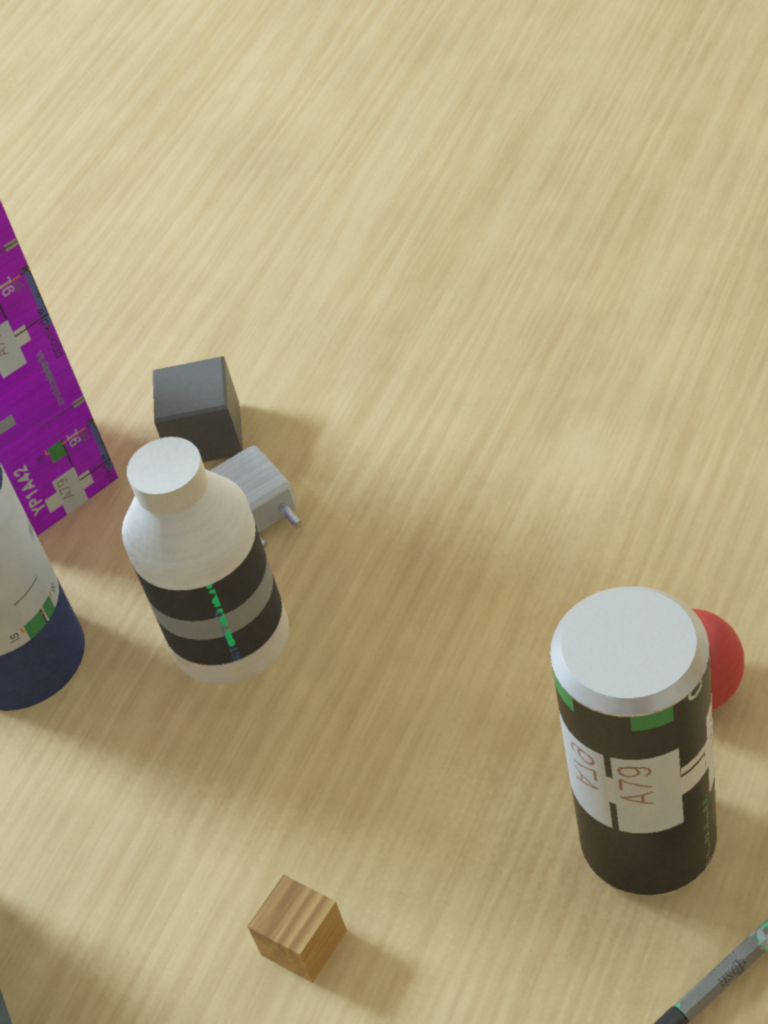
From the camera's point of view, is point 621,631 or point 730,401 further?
point 730,401

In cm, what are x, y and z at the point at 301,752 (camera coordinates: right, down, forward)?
(-3.5, 10.2, 74.7)

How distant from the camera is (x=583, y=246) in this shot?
36.17 inches

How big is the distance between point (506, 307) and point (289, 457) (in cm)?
13.9

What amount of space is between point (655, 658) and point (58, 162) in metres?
0.589

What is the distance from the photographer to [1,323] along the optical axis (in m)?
0.767

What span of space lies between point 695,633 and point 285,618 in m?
0.244

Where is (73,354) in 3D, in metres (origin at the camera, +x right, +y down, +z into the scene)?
(-0.163, -0.083, 0.930)

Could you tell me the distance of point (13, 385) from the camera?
0.790m

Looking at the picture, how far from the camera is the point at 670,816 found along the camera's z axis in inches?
24.87

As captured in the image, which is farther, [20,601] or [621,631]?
[20,601]

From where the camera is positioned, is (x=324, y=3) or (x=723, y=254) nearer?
(x=723, y=254)

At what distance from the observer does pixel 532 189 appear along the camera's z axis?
0.954 metres

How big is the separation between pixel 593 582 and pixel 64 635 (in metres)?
0.234

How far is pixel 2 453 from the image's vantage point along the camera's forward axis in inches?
31.78

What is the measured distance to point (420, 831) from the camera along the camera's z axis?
2.342 feet

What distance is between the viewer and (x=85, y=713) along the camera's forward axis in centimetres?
77.9
